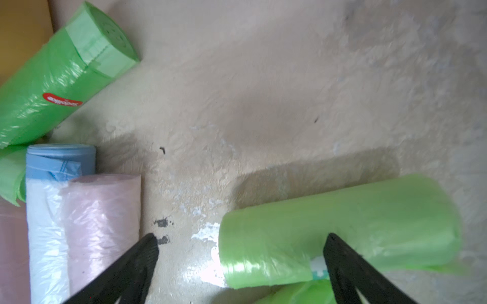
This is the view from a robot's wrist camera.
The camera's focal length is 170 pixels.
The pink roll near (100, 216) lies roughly 118 millimetres from the fingertips.
